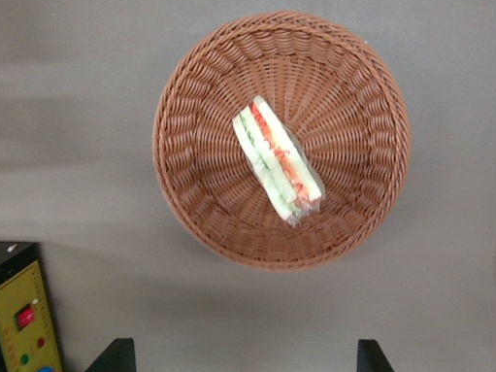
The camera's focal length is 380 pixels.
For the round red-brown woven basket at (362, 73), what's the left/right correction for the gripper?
11 cm right
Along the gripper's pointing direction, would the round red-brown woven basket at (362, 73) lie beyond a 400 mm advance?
no
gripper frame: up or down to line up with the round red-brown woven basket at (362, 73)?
up
